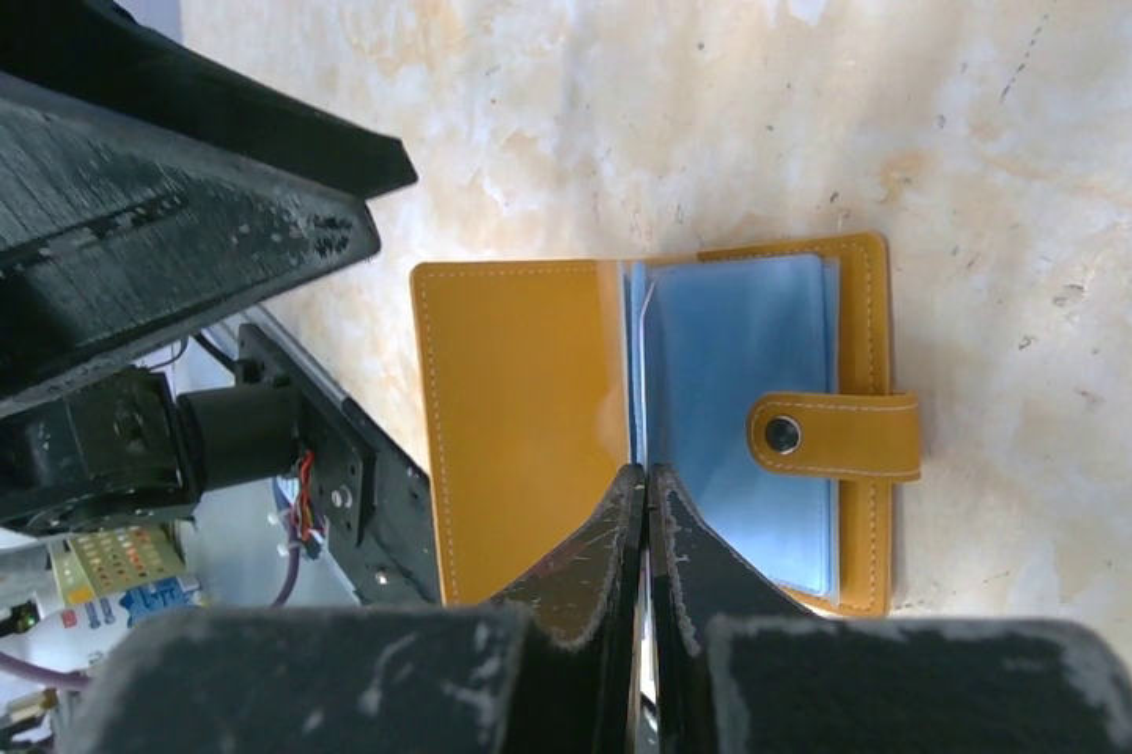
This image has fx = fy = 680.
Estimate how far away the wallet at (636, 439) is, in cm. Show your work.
Actual span ~ 12.9 cm
Opposite edges: (431, 453), (919, 421)
Span in pixels = sqrt((919 - 431)**2 + (453 - 421)**2) = 489 px
Distance from the camera = focal length * actual span / span in pixels = 680 * 12.9 / 489 = 17.9 cm
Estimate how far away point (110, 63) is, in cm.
17.2
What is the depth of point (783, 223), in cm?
19.2
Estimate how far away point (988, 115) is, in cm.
15.2
